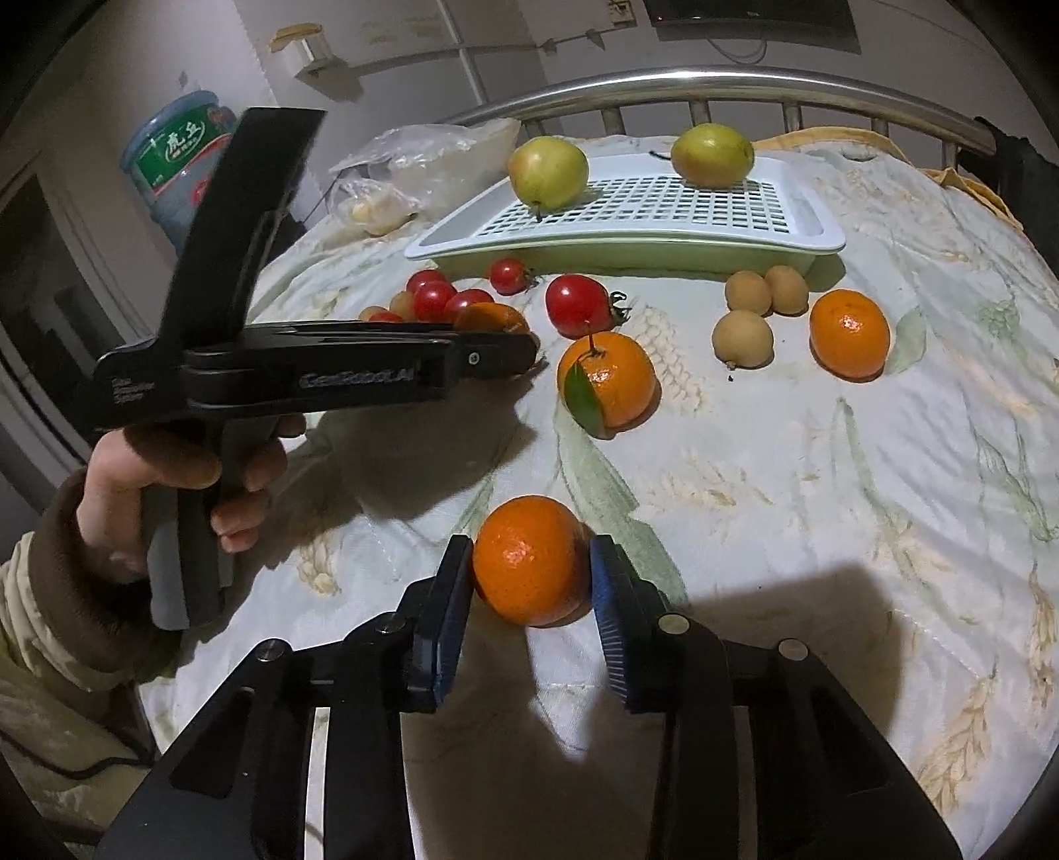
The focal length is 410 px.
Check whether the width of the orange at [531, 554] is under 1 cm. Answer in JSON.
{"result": false}
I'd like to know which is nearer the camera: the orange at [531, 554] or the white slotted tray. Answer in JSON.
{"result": "orange"}
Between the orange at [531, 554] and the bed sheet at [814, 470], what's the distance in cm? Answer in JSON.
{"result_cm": 10.3}
